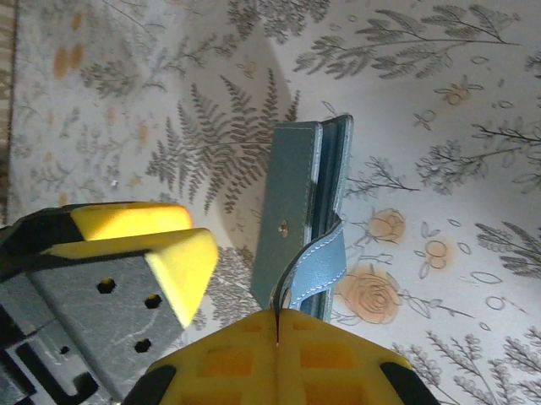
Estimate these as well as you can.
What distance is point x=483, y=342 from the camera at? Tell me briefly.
Around 0.145 metres.
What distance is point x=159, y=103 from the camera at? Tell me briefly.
Around 0.277 metres.
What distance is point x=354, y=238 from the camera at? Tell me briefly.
Around 0.179 metres.
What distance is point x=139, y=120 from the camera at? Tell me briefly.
Around 0.293 metres.
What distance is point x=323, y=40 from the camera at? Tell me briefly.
Around 0.190 metres.
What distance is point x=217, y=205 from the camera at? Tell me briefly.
Around 0.238 metres.
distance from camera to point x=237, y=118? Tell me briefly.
Maybe 0.228 metres.
